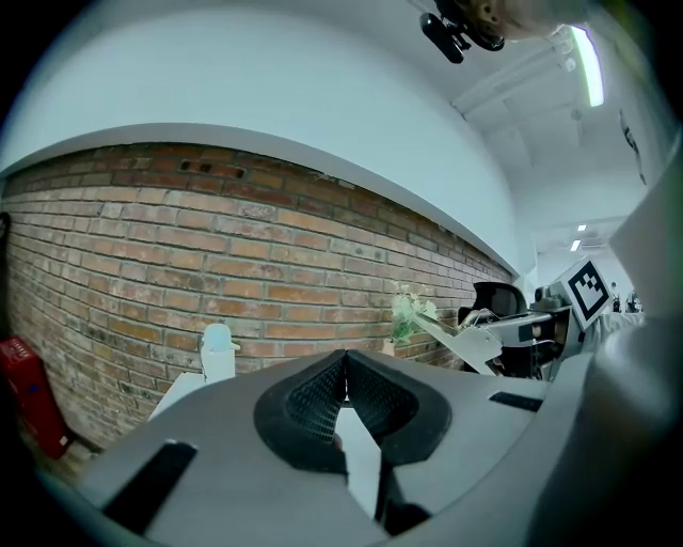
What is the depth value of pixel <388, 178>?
approximately 474 mm
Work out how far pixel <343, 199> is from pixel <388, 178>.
approximately 175 mm
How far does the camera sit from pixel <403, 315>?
approximately 505 mm
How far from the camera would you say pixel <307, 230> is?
approximately 500 mm
